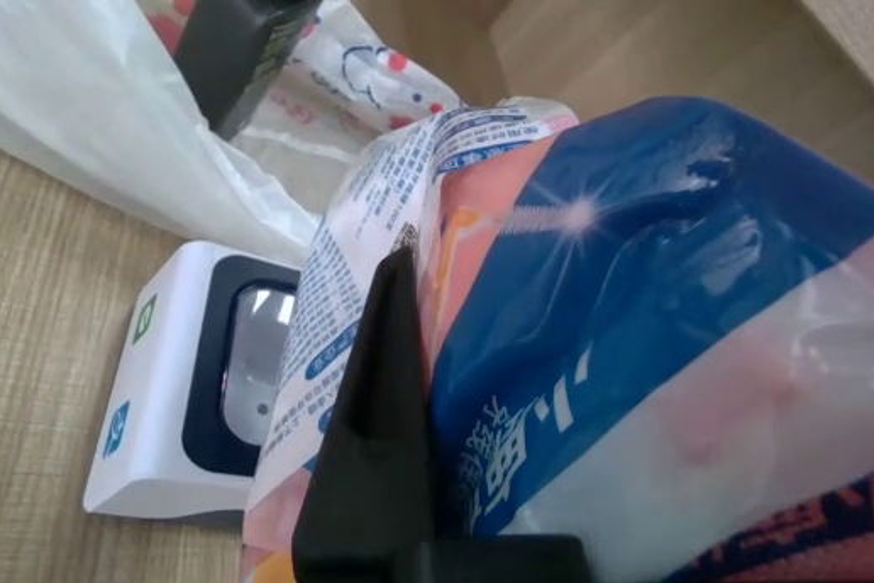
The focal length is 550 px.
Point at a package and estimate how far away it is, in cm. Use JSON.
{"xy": [674, 282], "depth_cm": 5.4}
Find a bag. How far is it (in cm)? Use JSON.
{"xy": [58, 78], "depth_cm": 21.0}
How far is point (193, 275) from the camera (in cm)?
19.9
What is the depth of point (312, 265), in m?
0.154
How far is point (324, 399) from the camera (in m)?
0.122
